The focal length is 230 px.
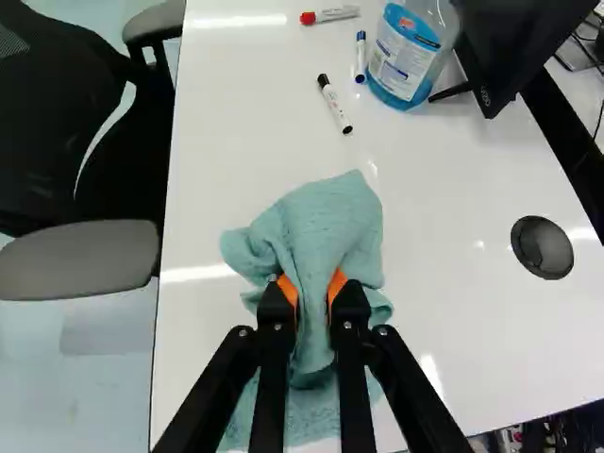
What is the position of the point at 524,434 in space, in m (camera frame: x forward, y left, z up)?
(0.750, -0.747, -0.697)

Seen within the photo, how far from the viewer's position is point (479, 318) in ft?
0.886

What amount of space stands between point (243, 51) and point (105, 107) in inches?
16.47

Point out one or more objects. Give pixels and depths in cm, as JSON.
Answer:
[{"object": "monitor", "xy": [519, 42], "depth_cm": 25.8}, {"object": "bunched towel", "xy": [322, 222], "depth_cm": 13.6}, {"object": "blue spray bottle", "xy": [405, 57], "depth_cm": 30.5}]

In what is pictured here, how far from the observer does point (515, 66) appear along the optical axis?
0.267m

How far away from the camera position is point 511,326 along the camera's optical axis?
26.7cm

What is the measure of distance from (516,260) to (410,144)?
0.716 ft

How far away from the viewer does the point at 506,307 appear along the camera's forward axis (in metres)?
0.275

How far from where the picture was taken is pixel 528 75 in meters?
0.260

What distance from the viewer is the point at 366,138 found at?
1.160ft

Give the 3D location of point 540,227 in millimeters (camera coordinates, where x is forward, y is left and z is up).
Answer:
(308, -319, 11)

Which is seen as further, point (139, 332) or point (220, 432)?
point (139, 332)

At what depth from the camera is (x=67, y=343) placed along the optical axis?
925 millimetres

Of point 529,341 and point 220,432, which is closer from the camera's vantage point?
point 220,432

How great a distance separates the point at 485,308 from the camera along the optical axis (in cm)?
27.4

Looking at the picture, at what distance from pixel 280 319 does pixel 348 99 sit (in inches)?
15.14

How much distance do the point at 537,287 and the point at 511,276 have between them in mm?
36

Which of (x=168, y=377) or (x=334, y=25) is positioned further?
(x=334, y=25)
